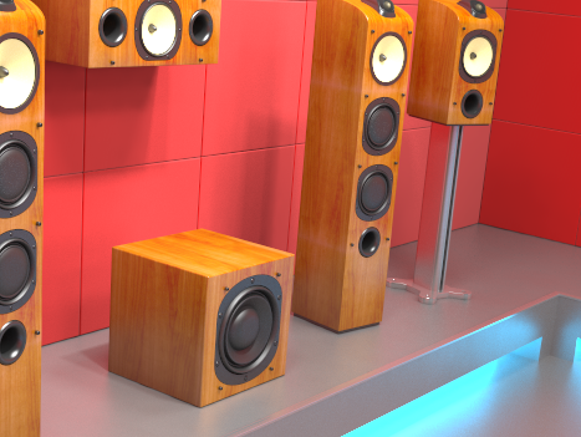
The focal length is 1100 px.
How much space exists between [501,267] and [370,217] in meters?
1.21

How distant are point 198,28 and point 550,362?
1.92m

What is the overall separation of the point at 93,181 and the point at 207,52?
0.50 m

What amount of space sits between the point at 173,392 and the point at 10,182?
0.86 m

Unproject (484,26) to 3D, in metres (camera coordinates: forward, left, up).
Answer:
(3.78, -0.66, 0.65)

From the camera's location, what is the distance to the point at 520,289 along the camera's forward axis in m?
4.21

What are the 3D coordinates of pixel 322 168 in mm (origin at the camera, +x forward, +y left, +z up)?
(3505, -103, 156)

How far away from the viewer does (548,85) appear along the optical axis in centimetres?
497

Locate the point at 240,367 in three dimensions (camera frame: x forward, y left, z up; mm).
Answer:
(2980, 135, -405)

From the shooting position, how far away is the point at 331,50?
11.2 feet

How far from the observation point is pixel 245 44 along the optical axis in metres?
3.67

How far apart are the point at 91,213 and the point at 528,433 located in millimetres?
1535

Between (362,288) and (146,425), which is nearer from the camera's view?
(146,425)

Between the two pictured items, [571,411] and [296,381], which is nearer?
[296,381]

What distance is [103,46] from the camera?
2.88 metres

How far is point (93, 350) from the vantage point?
3.22 meters

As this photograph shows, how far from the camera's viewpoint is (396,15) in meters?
3.40

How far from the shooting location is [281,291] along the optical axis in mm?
3050

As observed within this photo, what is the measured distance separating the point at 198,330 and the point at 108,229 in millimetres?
646

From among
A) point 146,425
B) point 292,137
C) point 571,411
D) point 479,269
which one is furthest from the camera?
point 479,269

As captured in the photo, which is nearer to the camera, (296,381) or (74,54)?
(74,54)

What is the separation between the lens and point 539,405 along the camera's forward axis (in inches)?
147

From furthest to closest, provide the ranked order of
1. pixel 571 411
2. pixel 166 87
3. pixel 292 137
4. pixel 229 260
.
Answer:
pixel 292 137, pixel 571 411, pixel 166 87, pixel 229 260
